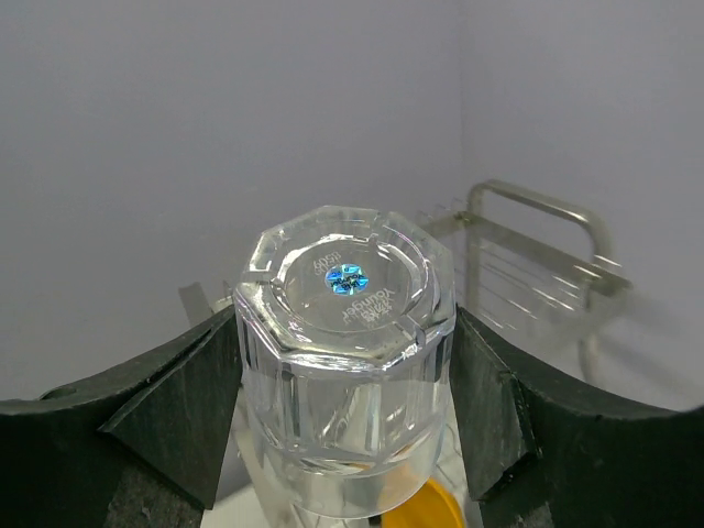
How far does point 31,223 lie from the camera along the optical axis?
0.431 meters

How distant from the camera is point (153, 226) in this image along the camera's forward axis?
19.28 inches

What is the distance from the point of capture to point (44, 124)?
406 mm

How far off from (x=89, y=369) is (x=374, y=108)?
19.06 inches

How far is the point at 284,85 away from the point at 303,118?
44mm

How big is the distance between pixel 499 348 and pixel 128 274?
497 mm

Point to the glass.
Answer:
(347, 352)

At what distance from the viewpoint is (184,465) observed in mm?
98

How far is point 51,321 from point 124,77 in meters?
0.278

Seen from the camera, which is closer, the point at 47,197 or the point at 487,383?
the point at 487,383

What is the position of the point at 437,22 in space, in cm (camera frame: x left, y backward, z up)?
(-10.3, -57.8, 32.3)

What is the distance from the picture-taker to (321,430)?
0.374ft

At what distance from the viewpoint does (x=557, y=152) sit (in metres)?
0.538

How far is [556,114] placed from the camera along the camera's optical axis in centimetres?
52.0

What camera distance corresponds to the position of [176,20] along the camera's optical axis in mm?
427

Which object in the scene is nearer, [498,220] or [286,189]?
[286,189]

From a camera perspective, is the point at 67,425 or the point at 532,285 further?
the point at 532,285

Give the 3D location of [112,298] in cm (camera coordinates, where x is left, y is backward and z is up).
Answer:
(28.8, -49.9, -4.3)
